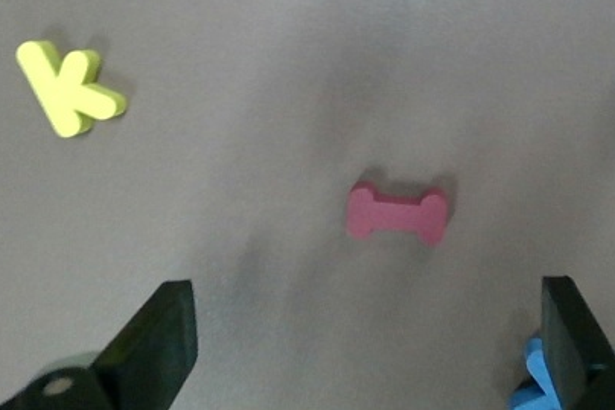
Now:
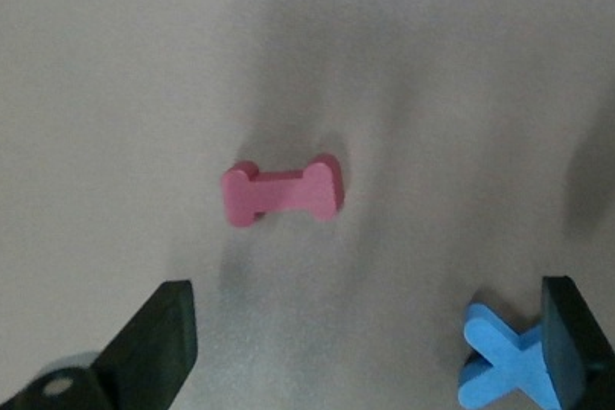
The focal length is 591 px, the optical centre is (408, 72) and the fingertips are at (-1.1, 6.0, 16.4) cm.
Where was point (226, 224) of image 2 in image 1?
[343, 234]
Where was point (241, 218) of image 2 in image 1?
[359, 231]
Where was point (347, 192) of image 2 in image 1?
[451, 222]
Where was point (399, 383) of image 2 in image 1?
[456, 397]
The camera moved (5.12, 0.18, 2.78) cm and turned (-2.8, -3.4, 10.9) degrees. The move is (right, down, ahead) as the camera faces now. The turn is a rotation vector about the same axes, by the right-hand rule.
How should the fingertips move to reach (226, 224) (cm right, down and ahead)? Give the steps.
Same point in image 1: (343, 234)
Lens distortion: small
Without the rotation = (343, 234) rotated by (2.8, 3.4, -10.9) degrees = (407, 209)
Disparity in x = 407 - 226 = 181 px
Pixels from centre = 407 - 408 = -1 px
Depth = (focal length * move right - pixels from centre * move ahead) / disparity = (591 * 5.12 - (-1) * 2.78) / 181 = (3025.92 - (-2.78)) / 181 = 3028.7 / 181 = 16.7 cm
Right of the camera = (x - centre x) * depth / focal length = (226 - 408) * 16.7 / 591 = -5.1 cm
Down from the camera = (y - centre y) * depth / focal length = (224 - 72) * 16.7 / 591 = 4.3 cm
From the fingertips = (right, down, depth) - fingertips = (-5.1, 4.3, 16.7) - (-1.1, 6.0, 16.4) = (-4.0, -1.7, 0.3) cm
Between the fingers? maybe
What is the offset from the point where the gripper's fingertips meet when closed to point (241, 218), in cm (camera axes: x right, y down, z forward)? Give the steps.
Same point in image 1: (359, 231)
Lens distortion: small
Without the rotation = (359, 231) rotated by (2.8, 3.4, -10.9) degrees = (422, 203)
Disparity in x = 422 - 241 = 181 px
Pixels from centre = 422 - 408 = 14 px
Depth = (focal length * move right - pixels from centre * move ahead) / disparity = (591 * 5.12 - 14 * 2.78) / 181 = (3025.92 - 38.92) / 181 = 2987 / 181 = 16.5 cm
Right of the camera = (x - centre x) * depth / focal length = (241 - 408) * 16.5 / 591 = -4.7 cm
Down from the camera = (y - centre y) * depth / focal length = (218 - 72) * 16.5 / 591 = 4.1 cm
From the fingertips = (right, down, depth) - fingertips = (-4.7, 4.1, 16.5) - (-1.1, 6.0, 16.4) = (-3.6, -1.9, 0.1) cm
Between the fingers? no
